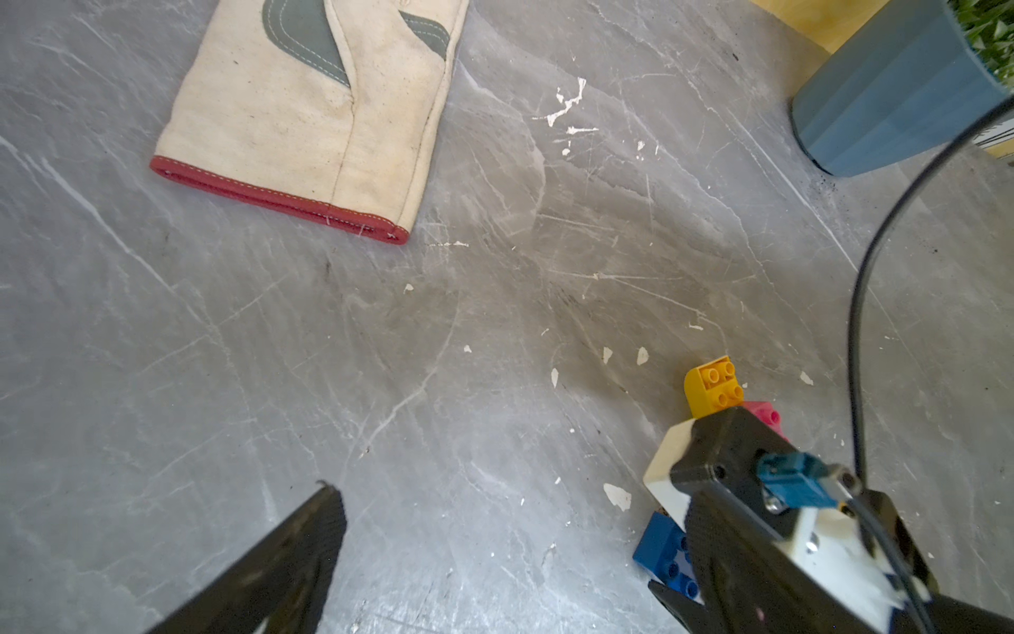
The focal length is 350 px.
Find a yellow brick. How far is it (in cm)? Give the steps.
Pixel: (713, 383)
Opposite edges: (685, 394), (736, 380)
Span in pixels = √((736 - 685)² + (394 - 380)²) = 53 px
Actual span ≈ 3.7 cm
Distance = focal length × actual span / span in pixels = 350 × 3.7 / 53 = 24.4 cm
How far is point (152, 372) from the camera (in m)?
0.17
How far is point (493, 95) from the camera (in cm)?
26.5
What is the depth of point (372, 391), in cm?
19.6
